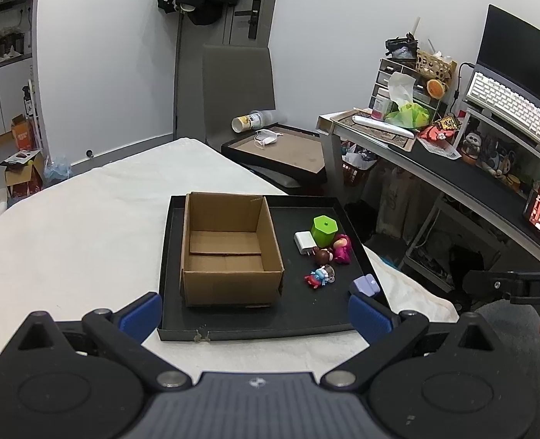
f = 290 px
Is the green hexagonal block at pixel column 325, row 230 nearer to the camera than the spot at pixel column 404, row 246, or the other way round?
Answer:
the green hexagonal block at pixel column 325, row 230
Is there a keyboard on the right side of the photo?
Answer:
Yes, there is.
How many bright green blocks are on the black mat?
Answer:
One
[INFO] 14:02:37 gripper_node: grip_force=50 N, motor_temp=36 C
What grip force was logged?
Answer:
50 N
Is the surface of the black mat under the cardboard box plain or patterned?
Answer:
The black mat looks plain, with no obvious pattern.
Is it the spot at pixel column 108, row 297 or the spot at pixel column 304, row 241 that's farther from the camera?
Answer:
the spot at pixel column 304, row 241
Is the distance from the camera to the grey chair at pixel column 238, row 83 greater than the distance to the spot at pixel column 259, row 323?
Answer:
yes
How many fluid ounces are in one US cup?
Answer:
8 fluid ounces
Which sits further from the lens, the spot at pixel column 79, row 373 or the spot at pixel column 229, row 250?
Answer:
the spot at pixel column 229, row 250
